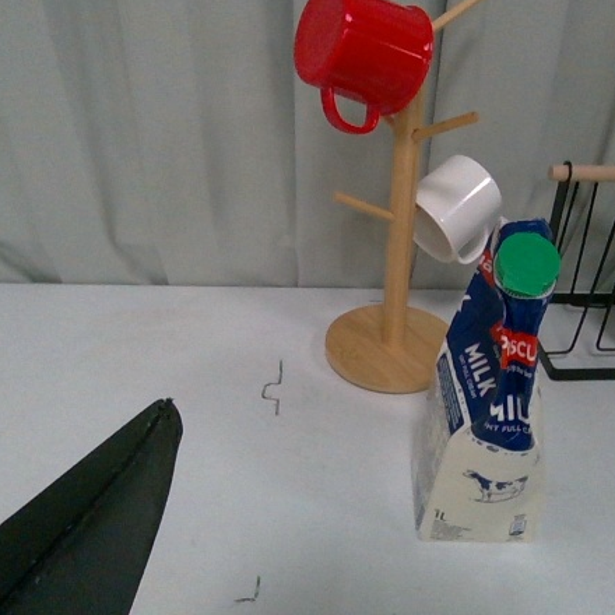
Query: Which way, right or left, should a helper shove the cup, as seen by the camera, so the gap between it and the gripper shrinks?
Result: left
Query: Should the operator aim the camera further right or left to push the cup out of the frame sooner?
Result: left
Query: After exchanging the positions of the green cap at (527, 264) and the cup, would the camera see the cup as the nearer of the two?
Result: yes
